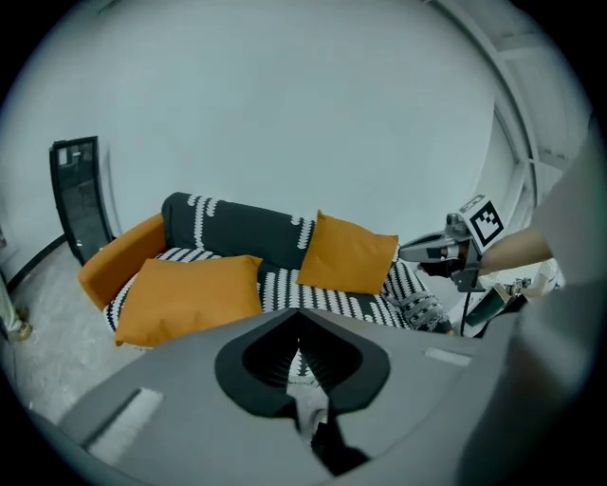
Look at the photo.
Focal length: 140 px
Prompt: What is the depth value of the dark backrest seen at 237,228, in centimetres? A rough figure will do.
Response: approx. 72 cm

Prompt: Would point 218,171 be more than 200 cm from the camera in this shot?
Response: no

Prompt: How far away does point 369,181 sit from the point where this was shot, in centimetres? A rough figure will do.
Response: approx. 73 cm

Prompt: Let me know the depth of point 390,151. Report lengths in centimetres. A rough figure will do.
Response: approx. 65 cm

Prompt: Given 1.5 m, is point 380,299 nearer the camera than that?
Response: yes

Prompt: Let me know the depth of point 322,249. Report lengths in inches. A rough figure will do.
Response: approx. 28 in

